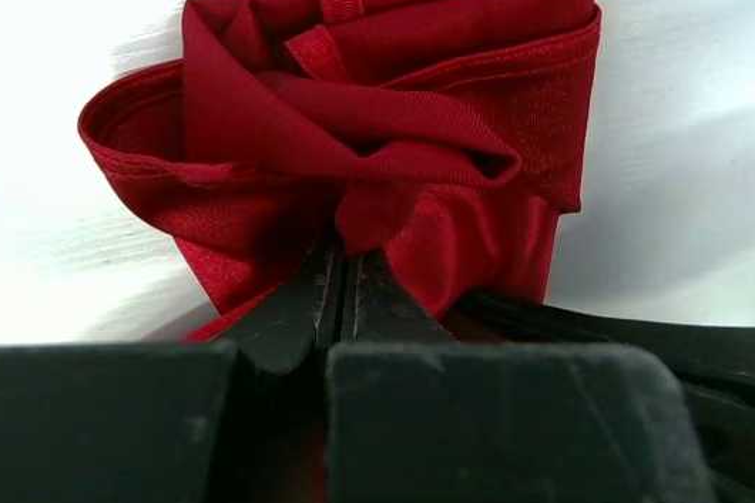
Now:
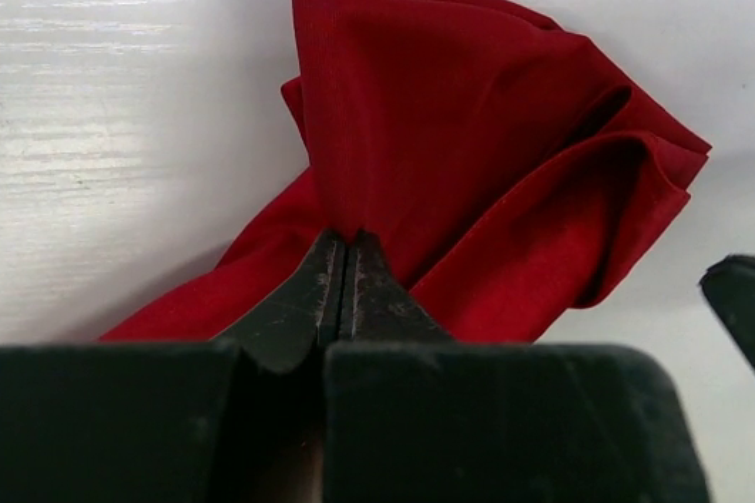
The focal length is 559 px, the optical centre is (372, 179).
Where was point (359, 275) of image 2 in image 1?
on the gripper
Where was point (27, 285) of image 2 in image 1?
out of view
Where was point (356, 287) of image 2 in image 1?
on the gripper
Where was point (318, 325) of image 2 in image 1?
on the gripper
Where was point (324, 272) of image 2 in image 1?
on the gripper
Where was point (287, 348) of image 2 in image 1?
on the gripper
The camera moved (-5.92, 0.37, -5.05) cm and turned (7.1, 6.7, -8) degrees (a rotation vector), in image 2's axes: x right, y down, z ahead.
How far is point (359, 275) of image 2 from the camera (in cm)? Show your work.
Same point in image 1: it moves with the camera, so can't triangulate
Estimated depth: about 10.6 cm
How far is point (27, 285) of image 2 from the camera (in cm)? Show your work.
Same point in image 1: out of view, so can't triangulate
Estimated depth: about 17.2 cm
